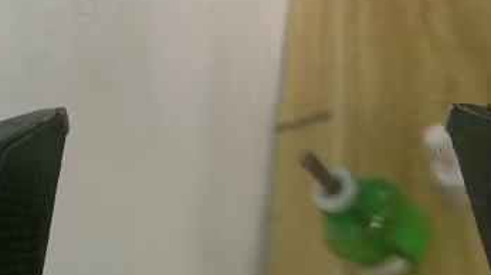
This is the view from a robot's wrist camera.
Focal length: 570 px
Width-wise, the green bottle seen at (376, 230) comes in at 1.6 inches.
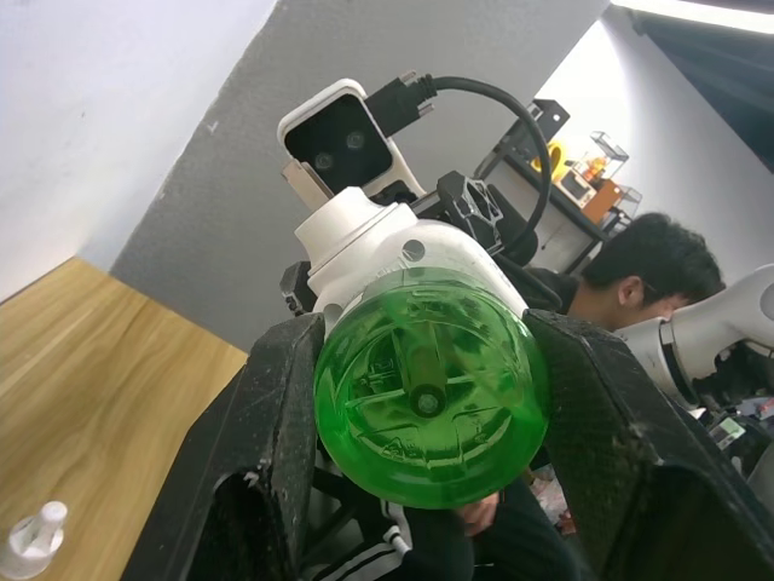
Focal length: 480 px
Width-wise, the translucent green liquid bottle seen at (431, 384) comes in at 1.7 inches.
